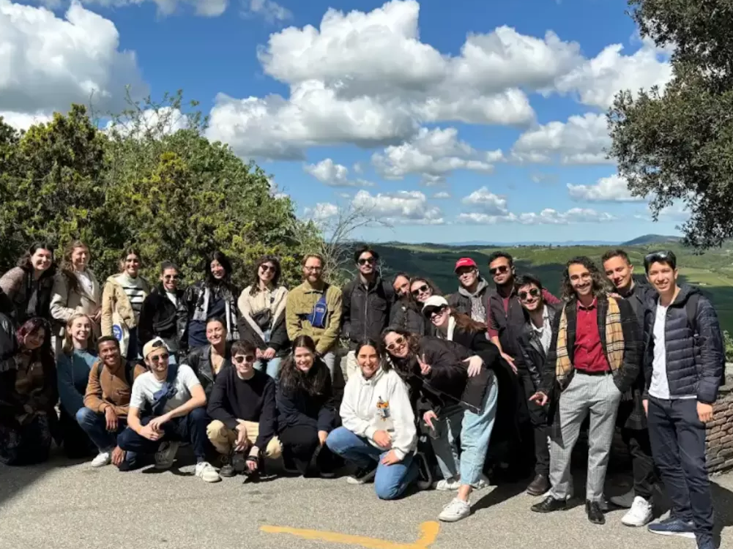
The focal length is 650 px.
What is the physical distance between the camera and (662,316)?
454cm

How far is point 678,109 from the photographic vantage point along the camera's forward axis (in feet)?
36.8

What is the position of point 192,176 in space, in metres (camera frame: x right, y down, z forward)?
(-3.52, -2.00, 13.04)

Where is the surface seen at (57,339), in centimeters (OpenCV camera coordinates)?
(-311, 65, 645)

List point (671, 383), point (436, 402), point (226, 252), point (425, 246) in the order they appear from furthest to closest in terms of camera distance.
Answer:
1. point (425, 246)
2. point (226, 252)
3. point (436, 402)
4. point (671, 383)

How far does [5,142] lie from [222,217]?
4.35 metres

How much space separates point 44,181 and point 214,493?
29.1 feet

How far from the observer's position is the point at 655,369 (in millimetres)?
4544

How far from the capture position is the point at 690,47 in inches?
475

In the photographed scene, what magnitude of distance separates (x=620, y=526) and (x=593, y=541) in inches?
14.9

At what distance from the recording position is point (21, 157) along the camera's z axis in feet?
38.7

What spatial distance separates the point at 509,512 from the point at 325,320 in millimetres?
2474

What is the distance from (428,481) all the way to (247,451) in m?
1.57

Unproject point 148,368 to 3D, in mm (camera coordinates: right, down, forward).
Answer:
(-1997, 861, 5895)

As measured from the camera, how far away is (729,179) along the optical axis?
10.3 metres

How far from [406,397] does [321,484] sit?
3.56ft

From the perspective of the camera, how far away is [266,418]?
564 cm

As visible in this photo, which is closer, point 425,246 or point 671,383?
point 671,383

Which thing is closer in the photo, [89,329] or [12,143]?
[89,329]

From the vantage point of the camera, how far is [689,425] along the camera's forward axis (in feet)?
14.3

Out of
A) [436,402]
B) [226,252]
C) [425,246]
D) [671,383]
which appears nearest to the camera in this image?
[671,383]

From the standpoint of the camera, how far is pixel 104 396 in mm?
5855
